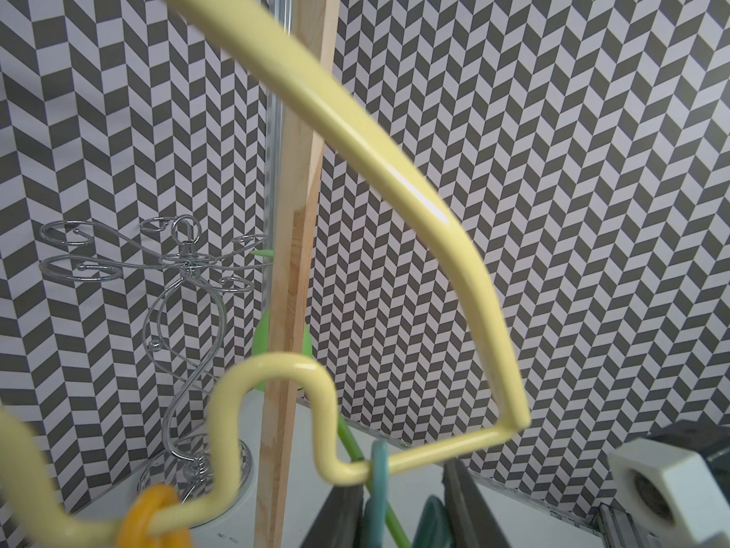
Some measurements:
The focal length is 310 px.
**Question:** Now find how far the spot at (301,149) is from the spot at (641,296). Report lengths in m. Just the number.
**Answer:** 0.511

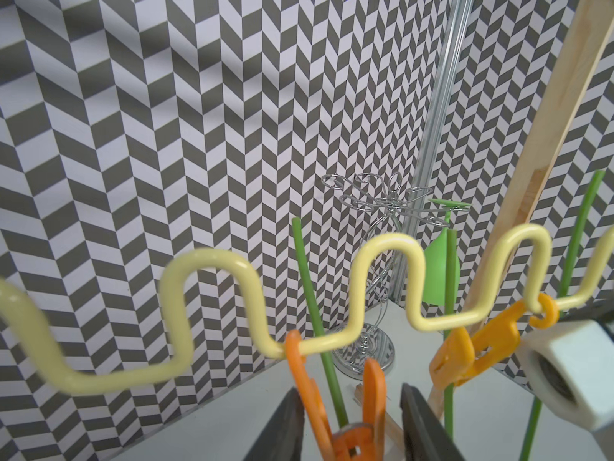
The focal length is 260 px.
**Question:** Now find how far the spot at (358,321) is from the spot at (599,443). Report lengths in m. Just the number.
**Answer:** 0.111

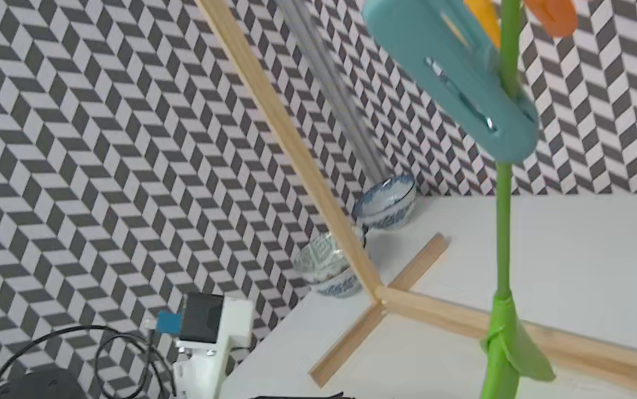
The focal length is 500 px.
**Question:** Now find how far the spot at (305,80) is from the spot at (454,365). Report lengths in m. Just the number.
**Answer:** 0.585

